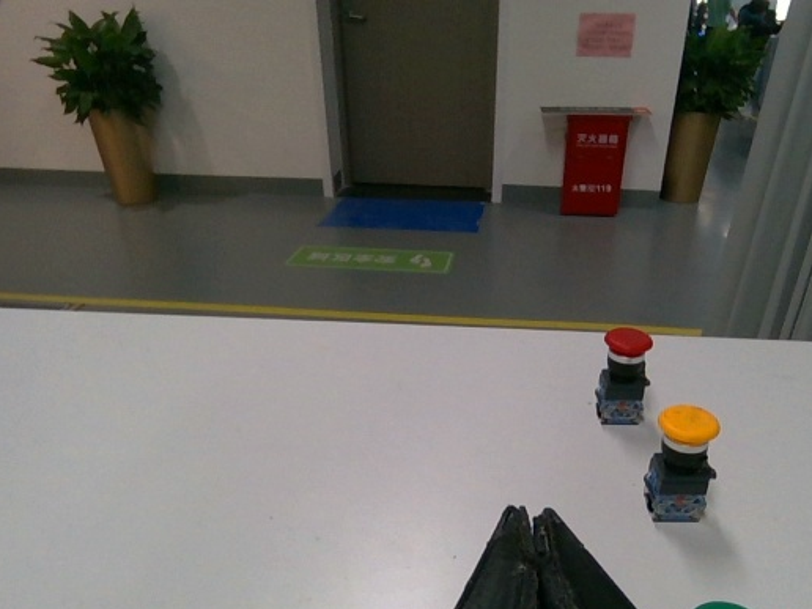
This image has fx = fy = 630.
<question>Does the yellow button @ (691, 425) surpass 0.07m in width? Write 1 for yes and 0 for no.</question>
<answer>0</answer>
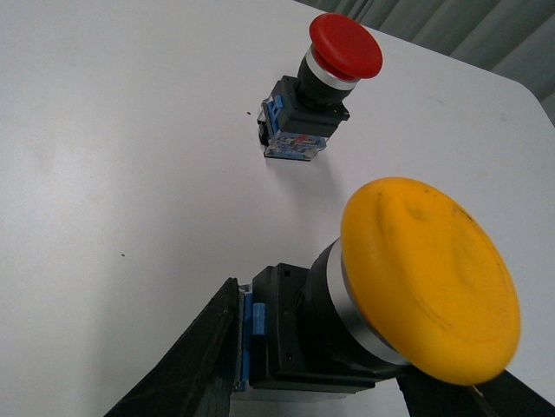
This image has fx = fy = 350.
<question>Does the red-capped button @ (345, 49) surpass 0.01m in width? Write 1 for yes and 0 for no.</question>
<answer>1</answer>
